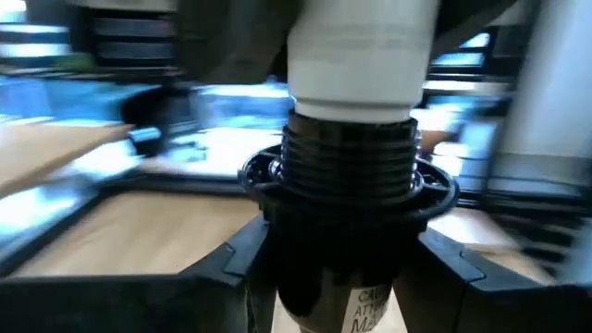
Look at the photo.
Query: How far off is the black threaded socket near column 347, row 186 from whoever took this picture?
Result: 7.1 centimetres
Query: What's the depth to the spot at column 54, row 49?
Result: 192.8 centimetres
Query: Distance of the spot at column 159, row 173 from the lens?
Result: 64.8 centimetres
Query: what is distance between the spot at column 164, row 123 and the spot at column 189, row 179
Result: 182.2 centimetres
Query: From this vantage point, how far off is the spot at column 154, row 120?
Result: 223.7 centimetres
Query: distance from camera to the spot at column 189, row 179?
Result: 63.0 centimetres
